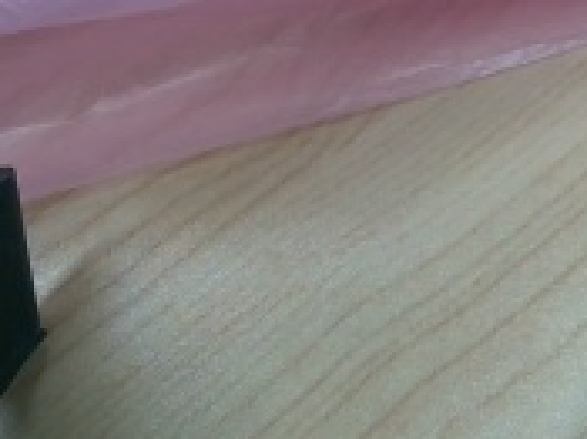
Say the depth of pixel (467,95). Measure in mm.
about 109 mm
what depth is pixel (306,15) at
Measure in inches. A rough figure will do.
about 5 in
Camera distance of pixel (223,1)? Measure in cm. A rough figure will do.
about 12 cm
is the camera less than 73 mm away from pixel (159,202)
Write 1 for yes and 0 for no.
0
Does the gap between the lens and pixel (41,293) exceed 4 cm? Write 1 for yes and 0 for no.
1
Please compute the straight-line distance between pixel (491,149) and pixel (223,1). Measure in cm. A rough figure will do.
about 5 cm
